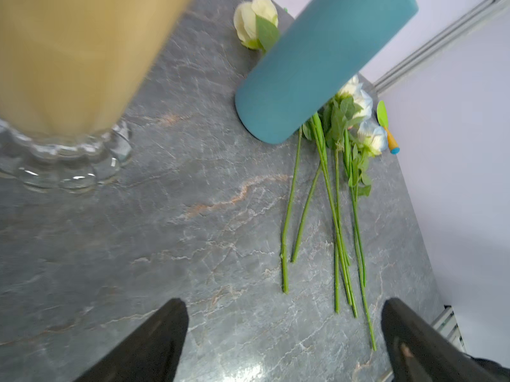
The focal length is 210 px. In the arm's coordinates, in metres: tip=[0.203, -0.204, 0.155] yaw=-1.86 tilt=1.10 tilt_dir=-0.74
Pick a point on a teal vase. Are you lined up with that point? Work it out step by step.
Teal vase: at (336, 35)
Where the gripper would land if it went straight down: (177, 306)
Gap right in the image ≈ 0.049 m
Gap up in the image ≈ 0.213 m
Image right, in the arm's axes = (cos(yaw), sin(yaw)) = (cos(-1.86), sin(-1.86)) = (-0.285, -0.958)
Image up, in the arm's axes = (-sin(yaw), cos(yaw)) = (0.958, -0.285)
Move = gap right × image right + gap up × image up = 0.049 × (-0.285, -0.958) + 0.213 × (0.958, -0.285) = (0.190, -0.108) m
New position = tip + move = (0.203, -0.204) + (0.190, -0.108) = (0.393, -0.312) m
Length of the move = √(0.190² + (-0.108)²) = 0.219 m
Lined up (within 0.02 m)? 0.219 ≥ 0.02, so no
